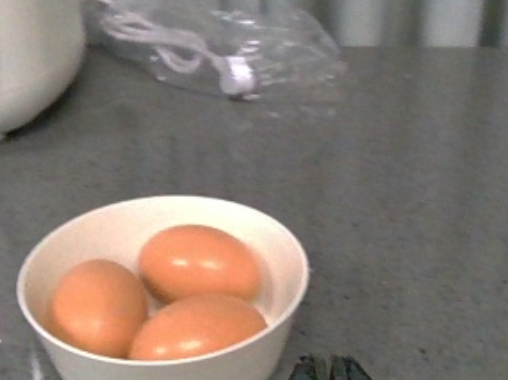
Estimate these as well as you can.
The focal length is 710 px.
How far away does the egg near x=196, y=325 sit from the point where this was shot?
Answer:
268 millimeters
